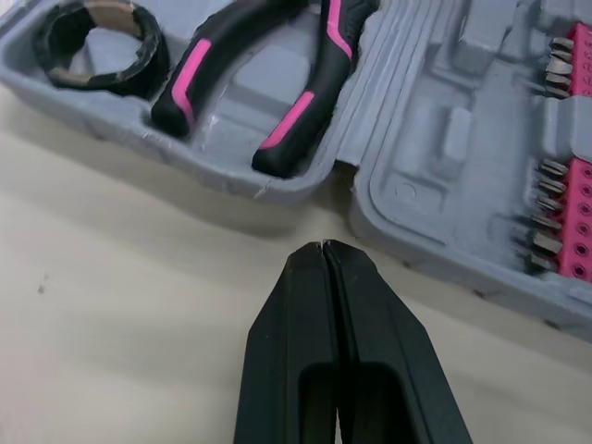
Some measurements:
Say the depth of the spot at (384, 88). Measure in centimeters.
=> 12.9 cm.
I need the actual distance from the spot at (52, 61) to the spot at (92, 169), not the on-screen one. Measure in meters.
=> My estimate is 0.039 m.
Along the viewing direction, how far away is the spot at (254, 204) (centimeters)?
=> Around 12.1 cm.
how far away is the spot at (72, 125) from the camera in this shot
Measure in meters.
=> Somewhere near 0.118 m.
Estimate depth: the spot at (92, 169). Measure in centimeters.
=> Looks like 11.9 cm.
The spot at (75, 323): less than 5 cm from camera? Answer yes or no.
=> no
